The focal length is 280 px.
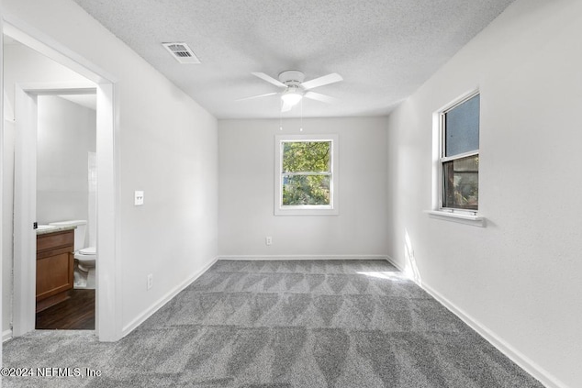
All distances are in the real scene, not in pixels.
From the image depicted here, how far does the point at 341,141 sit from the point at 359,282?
2.38 meters

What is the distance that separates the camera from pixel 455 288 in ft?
8.47

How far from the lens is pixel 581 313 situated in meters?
1.41

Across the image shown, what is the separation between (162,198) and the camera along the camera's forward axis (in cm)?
291

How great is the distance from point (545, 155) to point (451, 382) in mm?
1474

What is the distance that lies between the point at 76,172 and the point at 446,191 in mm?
4793

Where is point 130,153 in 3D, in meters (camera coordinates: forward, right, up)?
(2.38, -1.38, 0.35)

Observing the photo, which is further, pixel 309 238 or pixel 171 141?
pixel 309 238

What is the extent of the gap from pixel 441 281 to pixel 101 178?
3.29 m

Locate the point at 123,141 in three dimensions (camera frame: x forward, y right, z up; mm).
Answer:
(2281, -1380, 431)

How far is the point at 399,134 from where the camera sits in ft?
13.5

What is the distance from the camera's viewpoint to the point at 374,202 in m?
4.76

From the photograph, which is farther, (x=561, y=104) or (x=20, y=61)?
(x=20, y=61)

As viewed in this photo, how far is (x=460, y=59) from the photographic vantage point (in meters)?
2.48

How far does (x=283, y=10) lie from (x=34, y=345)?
3.08 metres

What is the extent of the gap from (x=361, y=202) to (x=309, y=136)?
1453mm

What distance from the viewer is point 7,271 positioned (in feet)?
7.33

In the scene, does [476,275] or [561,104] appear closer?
[561,104]

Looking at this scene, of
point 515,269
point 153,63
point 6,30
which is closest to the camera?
point 6,30

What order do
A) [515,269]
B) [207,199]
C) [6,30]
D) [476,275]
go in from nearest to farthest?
[6,30], [515,269], [476,275], [207,199]

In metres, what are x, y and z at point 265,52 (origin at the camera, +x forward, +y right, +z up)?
(2.48, -0.23, 1.27)

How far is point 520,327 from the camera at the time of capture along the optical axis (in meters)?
1.81

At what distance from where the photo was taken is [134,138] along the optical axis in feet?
7.96
